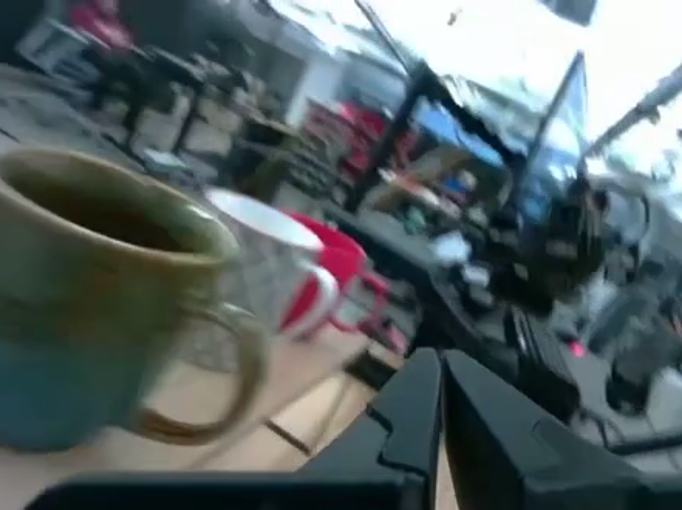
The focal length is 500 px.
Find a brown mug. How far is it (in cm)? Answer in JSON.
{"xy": [81, 294], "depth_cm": 17.5}
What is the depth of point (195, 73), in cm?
330.3
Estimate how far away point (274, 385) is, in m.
0.360
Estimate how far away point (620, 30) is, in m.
2.866
